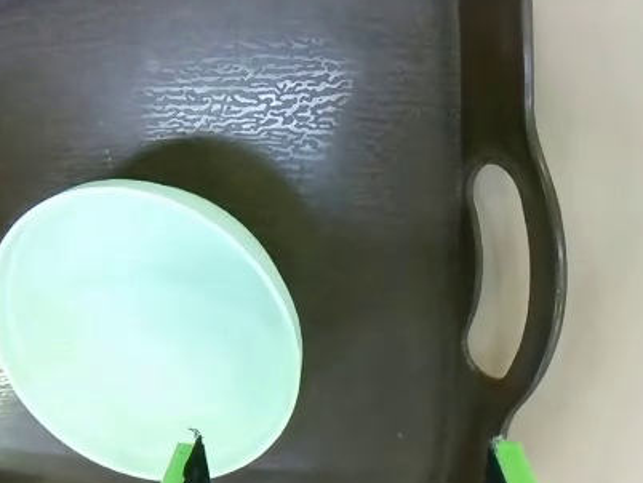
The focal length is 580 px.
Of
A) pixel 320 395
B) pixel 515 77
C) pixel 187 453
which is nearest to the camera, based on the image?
pixel 187 453

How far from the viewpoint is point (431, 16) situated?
187 millimetres

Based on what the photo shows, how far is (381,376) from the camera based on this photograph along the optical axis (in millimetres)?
240

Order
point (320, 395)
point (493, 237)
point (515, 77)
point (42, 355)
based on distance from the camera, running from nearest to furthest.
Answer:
point (515, 77), point (42, 355), point (493, 237), point (320, 395)

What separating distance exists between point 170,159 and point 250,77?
1.73 inches

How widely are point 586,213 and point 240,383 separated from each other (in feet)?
0.467

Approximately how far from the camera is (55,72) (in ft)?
0.673

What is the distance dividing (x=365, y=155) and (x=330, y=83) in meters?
0.029

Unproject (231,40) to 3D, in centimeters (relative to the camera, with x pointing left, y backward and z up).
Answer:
(3.2, -19.6, 7.1)

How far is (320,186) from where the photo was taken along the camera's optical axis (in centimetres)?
21.2

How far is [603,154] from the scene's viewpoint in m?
0.198

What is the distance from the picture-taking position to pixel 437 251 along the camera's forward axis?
217mm

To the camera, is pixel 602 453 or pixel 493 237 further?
pixel 602 453

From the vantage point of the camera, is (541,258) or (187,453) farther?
(541,258)

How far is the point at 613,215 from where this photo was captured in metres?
0.206

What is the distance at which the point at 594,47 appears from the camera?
0.184 m

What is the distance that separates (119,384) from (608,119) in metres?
0.205

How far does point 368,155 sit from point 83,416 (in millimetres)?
144

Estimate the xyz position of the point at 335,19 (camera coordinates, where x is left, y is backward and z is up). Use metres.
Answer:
(-0.004, -0.190, 0.076)

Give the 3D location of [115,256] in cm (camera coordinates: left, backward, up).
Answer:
(6.7, -18.1, -0.4)

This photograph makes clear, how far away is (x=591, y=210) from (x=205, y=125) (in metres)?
0.148

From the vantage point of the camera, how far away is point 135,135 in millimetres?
212

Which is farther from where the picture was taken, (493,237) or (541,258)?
(493,237)
